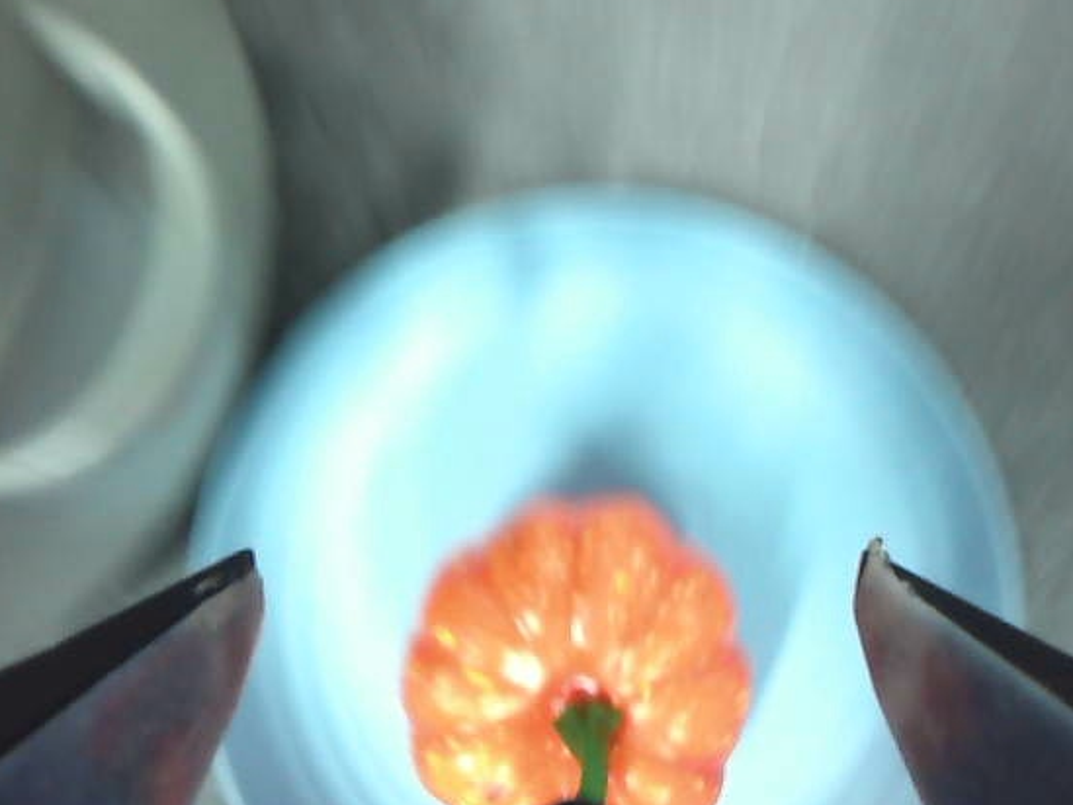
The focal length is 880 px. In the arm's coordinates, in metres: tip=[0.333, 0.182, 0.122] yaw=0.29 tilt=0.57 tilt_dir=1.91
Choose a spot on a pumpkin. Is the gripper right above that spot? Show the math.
Pumpkin: at (577, 665)
Where the gripper would land: (566, 575)
Offset right in the picture ~ 0.002 m
Offset up in the picture ~ -0.018 m
Picture right, in the arm's axes = (cos(yaw), sin(yaw)) = (cos(0.29), sin(0.29)) = (0.958, 0.286)
Picture up, in the arm's axes = (-sin(yaw), cos(yaw)) = (-0.286, 0.958)
Move = offset right * picture right + offset up * picture up = 0.002 * (0.958, 0.286) + (-0.018) * (-0.286, 0.958) = (0.007, -0.017) m
Goal = tip + move = (0.333, 0.182) + (0.007, -0.017) = (0.340, 0.165) m
Length of the move = sqrt(0.007**2 + (-0.017)**2) = 0.018 m
Lined up (within 0.02 m)? 0.018 < 0.02, so yes
